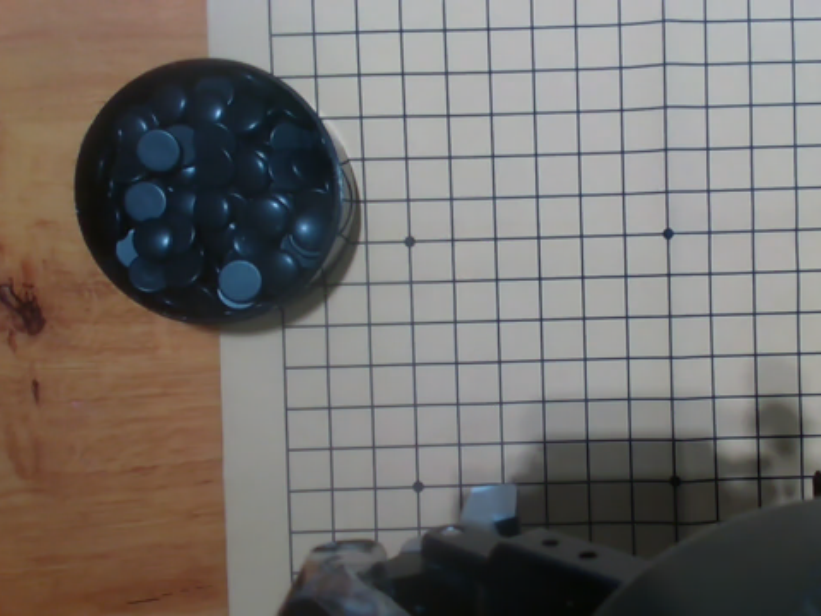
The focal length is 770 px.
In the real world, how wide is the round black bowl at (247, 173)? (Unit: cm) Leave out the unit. 13.1
